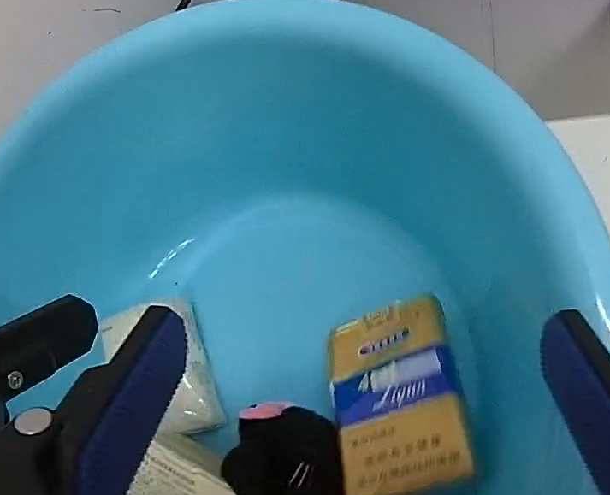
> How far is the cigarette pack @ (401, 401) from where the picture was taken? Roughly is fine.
21 centimeters
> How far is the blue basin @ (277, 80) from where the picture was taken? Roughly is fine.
22 centimeters
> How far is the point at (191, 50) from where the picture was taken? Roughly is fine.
22 centimeters
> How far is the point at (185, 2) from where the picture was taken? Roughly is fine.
91 centimeters
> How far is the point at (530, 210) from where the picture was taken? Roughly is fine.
14 centimeters
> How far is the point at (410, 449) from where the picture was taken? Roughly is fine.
19 centimeters
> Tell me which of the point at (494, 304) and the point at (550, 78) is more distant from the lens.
the point at (550, 78)
